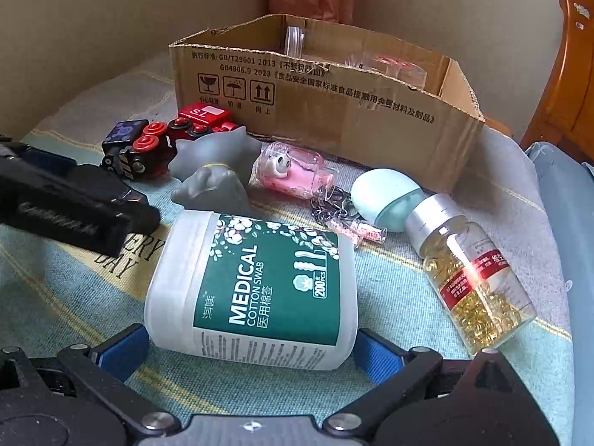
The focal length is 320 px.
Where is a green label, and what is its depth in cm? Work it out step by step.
Position in the image: (271, 278)
Endpoints: (205, 270), (339, 290)
Apparent size = sqrt((339 - 205)^2 + (290 - 270)^2) = 135 px
True size: about 5.4 cm
Distance from the camera = focal length * true size / apparent size = 320 * 5.4 / 135 = 12.8 cm
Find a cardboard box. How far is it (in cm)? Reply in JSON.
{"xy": [368, 118], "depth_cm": 19.8}
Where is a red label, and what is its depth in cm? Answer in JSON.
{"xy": [488, 264], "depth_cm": 12.7}
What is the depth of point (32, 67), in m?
0.288
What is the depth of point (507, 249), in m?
0.191
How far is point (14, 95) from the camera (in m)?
0.285
